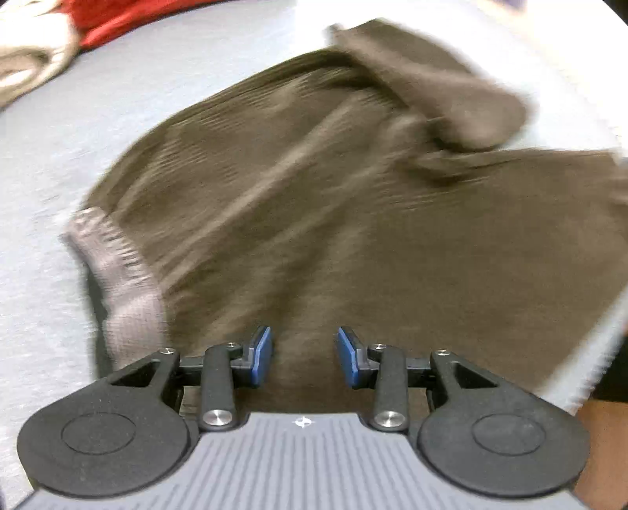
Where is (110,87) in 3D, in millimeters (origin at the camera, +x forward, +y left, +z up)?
(345, 336, 294)

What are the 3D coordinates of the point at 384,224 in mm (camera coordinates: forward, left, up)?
(239, -62, 31)

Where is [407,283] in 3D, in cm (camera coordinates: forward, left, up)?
(21.4, -7.4, -1.6)

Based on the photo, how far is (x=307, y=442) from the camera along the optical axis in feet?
0.180

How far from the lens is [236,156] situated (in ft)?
0.836

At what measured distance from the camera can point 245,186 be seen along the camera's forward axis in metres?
0.241

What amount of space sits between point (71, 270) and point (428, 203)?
35.4cm

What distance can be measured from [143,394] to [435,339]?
0.191m

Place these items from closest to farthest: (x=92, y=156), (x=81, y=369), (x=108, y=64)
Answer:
(x=81, y=369)
(x=92, y=156)
(x=108, y=64)

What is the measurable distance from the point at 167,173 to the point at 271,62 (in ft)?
0.842

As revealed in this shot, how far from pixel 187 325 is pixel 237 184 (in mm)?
124

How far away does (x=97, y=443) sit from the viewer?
4.1 centimetres

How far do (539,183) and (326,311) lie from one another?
29.8cm

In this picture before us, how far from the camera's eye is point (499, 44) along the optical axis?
0.503m

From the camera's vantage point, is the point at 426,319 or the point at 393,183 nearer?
the point at 426,319

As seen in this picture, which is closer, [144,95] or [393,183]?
[393,183]

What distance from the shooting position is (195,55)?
14.71 inches

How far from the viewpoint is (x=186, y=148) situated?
0.251m

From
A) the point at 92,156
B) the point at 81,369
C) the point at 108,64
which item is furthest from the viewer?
the point at 108,64

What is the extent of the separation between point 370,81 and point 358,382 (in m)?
0.331

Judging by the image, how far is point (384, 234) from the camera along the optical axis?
236 millimetres

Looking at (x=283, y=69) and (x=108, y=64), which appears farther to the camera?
(x=108, y=64)

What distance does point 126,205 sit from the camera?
22.4cm
